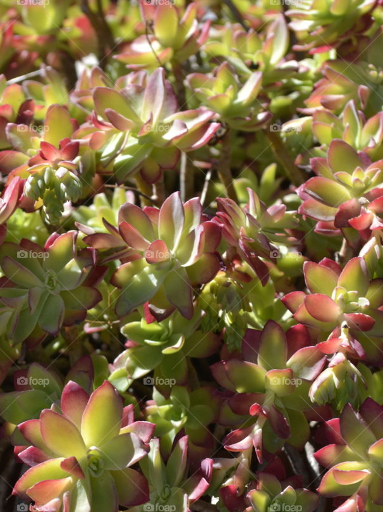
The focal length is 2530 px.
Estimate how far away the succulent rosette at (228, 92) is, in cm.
123.3
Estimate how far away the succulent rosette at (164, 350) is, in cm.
117.9
